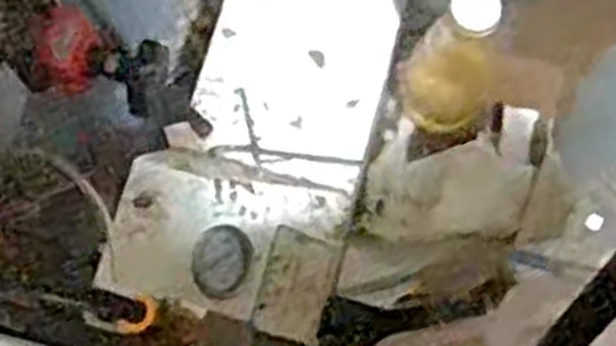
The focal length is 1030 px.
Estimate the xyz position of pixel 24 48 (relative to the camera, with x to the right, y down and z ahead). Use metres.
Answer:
(-0.210, -0.093, 0.770)

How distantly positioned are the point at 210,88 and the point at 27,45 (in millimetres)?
165

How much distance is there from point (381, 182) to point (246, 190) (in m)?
0.221

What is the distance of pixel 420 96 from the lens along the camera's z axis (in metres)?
0.927

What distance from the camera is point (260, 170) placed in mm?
853

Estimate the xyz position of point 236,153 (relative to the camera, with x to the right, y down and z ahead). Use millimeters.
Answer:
(-59, -17, 857)

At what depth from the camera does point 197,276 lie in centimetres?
74.5

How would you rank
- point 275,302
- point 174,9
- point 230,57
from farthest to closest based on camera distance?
point 174,9
point 230,57
point 275,302

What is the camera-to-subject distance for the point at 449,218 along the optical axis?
944mm

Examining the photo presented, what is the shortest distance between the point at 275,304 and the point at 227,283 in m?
0.052

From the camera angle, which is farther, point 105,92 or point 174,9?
point 174,9

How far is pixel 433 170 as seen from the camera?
3.089 ft

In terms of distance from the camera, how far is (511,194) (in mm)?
938

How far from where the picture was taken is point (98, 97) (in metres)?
0.798

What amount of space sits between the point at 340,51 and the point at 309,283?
0.206 metres

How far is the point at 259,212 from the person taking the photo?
790 millimetres

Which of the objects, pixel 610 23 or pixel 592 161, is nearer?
pixel 610 23

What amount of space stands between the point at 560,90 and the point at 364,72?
215 mm

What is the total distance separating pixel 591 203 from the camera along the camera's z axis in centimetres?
164.2

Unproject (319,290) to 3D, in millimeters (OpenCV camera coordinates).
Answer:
(9, 95, 830)

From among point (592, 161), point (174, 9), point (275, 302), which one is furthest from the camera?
point (592, 161)

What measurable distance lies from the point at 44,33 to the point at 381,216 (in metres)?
0.365
